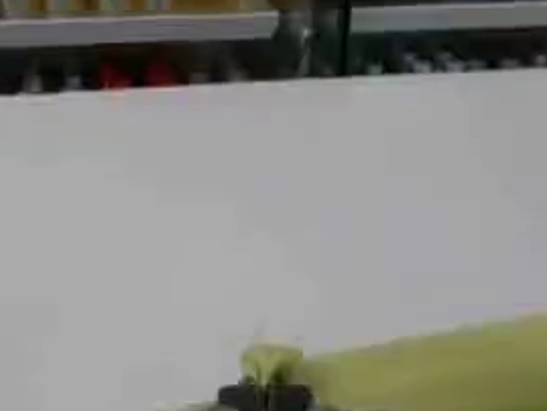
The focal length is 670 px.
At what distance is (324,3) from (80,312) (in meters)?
0.788

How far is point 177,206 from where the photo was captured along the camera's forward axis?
397 mm

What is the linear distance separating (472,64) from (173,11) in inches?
24.95

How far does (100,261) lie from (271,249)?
9.0cm

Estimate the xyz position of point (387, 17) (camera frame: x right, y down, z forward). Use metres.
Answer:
(0.179, -0.300, 1.099)

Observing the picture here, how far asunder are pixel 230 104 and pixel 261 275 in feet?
0.773

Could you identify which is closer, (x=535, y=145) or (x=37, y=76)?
(x=535, y=145)

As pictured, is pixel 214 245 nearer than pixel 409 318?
No

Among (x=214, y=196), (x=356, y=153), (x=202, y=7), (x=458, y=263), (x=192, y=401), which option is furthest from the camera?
(x=202, y=7)

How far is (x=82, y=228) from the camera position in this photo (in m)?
0.368

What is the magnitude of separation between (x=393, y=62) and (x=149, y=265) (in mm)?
1060

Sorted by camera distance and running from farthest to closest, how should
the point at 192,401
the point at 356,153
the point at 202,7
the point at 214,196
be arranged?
the point at 202,7 > the point at 356,153 > the point at 214,196 > the point at 192,401

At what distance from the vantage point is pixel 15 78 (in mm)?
1168

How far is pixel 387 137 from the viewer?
501 millimetres

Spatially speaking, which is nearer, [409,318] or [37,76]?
[409,318]

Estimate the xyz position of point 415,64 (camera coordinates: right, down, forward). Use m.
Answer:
(0.261, -0.261, 1.279)

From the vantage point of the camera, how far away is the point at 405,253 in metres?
0.367

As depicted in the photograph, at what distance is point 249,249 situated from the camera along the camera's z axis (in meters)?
0.359

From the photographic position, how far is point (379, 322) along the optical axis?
0.313m

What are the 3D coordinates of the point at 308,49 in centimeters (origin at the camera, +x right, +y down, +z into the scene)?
(4.9, -23.1, 101.8)

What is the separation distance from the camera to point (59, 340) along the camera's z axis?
0.936 ft

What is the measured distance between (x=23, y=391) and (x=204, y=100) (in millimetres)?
335

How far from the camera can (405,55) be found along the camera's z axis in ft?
4.284
